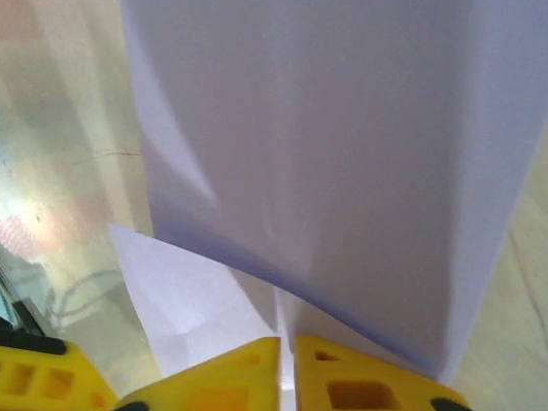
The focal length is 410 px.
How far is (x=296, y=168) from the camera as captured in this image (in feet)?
0.259

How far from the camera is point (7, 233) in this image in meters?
0.383

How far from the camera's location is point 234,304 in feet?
0.348

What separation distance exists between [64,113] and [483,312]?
16.6 centimetres

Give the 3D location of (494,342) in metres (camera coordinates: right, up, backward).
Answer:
(0.033, -0.021, -0.060)

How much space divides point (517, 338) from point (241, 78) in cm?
6.6

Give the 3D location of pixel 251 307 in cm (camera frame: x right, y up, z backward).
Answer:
(-0.5, -2.5, -10.1)

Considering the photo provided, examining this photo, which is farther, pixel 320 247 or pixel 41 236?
pixel 41 236

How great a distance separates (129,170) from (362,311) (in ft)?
0.308

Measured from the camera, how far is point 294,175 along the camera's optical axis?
0.261ft

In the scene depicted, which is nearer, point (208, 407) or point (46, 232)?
point (208, 407)

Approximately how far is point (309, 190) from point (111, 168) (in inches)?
3.76

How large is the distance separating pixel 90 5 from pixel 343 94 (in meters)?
0.095

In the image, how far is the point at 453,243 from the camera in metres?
0.060

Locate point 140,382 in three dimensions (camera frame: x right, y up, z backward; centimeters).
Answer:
(-6.9, -9.2, -21.0)

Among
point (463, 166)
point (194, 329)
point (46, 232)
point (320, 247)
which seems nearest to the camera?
point (463, 166)

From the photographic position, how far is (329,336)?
84 millimetres

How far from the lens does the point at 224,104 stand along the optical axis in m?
0.089

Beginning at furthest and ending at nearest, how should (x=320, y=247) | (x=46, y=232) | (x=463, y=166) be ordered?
(x=46, y=232) → (x=320, y=247) → (x=463, y=166)

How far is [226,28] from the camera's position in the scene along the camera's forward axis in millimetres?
81

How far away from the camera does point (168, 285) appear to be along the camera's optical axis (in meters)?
0.131

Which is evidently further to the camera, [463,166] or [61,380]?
[61,380]

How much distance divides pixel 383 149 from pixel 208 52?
1.82 inches
